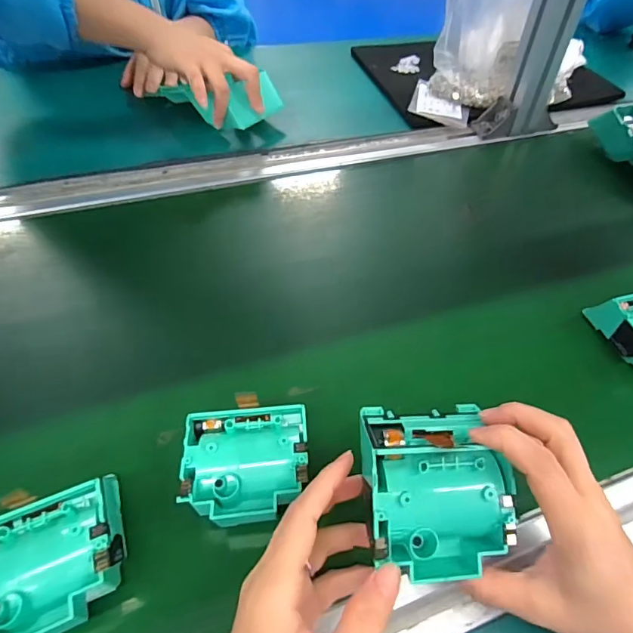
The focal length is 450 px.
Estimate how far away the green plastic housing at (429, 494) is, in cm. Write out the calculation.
Opposite edges: (436, 411), (436, 583)
Real size ≈ 8.9 cm
Apparent size = 583 - 411 = 172 px
Distance from the camera = focal length × real size / apparent size = 450 × 8.9 / 172 = 23.3 cm
